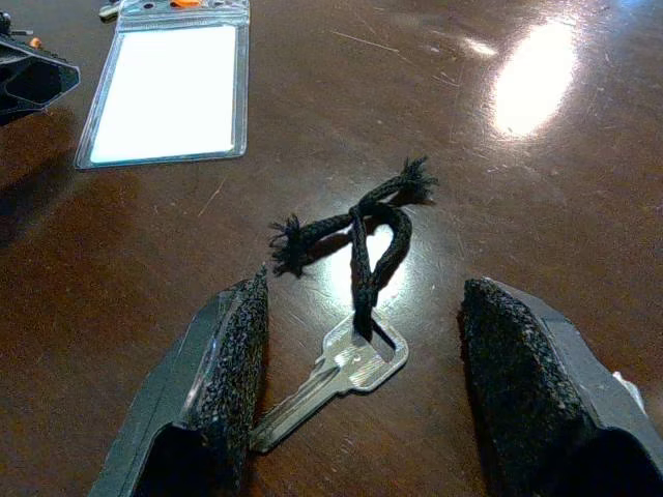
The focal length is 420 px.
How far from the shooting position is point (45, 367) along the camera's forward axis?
110 millimetres

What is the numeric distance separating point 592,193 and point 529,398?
0.098 m

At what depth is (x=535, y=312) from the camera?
0.086m

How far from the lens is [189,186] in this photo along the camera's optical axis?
14.9 centimetres

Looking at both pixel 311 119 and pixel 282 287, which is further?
pixel 311 119

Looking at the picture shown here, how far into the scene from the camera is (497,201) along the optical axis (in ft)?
0.472

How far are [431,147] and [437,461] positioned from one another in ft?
0.353

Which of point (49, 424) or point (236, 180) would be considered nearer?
point (49, 424)

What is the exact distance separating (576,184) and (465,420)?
95mm

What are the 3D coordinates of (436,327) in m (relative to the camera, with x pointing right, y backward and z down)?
(0.028, -0.116, 0.023)

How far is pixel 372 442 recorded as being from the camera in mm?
99

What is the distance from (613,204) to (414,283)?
0.254ft

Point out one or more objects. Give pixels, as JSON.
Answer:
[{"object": "black cord", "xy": [356, 233]}]

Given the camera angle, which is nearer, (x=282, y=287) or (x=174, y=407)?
(x=174, y=407)

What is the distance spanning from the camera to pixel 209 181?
150 mm

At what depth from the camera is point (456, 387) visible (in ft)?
0.350

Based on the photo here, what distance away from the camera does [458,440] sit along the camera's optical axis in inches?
3.91

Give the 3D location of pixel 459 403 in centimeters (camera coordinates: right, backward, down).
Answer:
(3.1, -10.4, 3.9)
